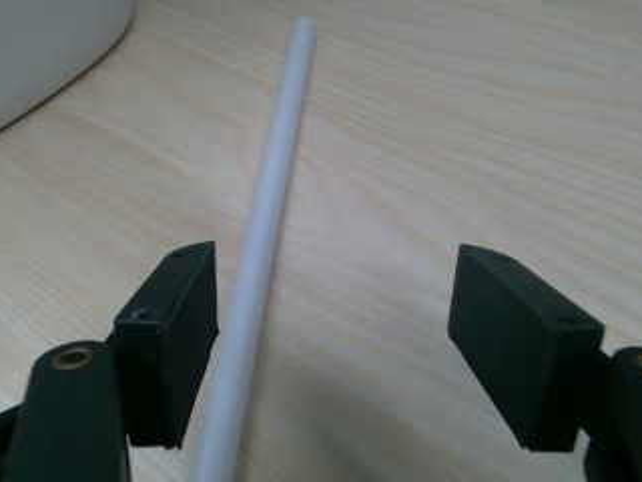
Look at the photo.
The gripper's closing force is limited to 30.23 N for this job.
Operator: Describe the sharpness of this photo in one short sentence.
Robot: The photo is slightly soft and blurry.
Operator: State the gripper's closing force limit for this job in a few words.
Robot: 30.23 N
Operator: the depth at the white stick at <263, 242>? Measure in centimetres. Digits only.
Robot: 15.2
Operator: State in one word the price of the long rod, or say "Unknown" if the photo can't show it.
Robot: Unknown
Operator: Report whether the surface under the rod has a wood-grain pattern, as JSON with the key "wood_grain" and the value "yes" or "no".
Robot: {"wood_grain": "yes"}
